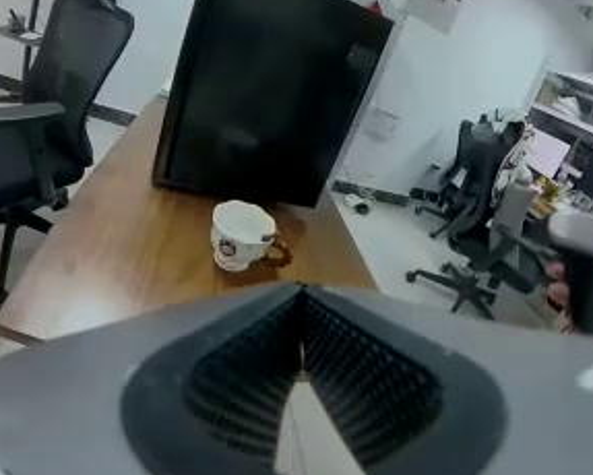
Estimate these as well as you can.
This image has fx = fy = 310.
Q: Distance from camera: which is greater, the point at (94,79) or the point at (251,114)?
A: the point at (94,79)
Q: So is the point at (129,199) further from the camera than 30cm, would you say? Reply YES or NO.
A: YES
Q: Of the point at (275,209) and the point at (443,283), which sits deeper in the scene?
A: The point at (443,283) is more distant.
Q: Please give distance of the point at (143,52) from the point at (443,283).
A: Just about 256.7cm.
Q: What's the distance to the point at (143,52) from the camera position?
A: Roughly 180.6cm from the viewpoint.
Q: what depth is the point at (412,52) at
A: It's about 197.2cm away.
